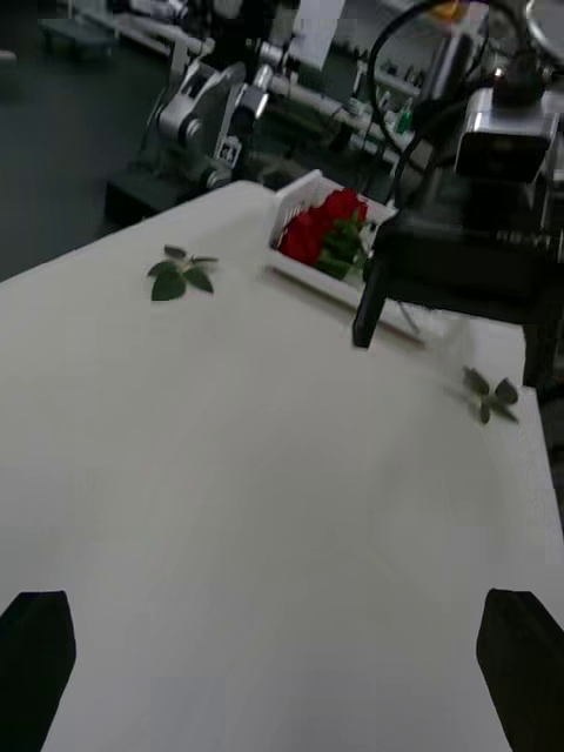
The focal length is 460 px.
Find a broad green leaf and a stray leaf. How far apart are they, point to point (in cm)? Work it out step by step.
Broad green leaf: at (159, 267), depth ≈ 66.8 cm
Stray leaf: at (196, 277), depth ≈ 68.5 cm
Gap in the image plane ≈ 5.3 cm
Depth gap = 68.5 − 66.8 = 1.7 cm
Total distance = √(gap in the image plane² + depth gap²) = √(5.3² + 1.7²) = 5.6 cm
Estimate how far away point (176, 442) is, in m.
0.453
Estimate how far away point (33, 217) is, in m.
2.137
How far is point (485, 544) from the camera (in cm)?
48.9
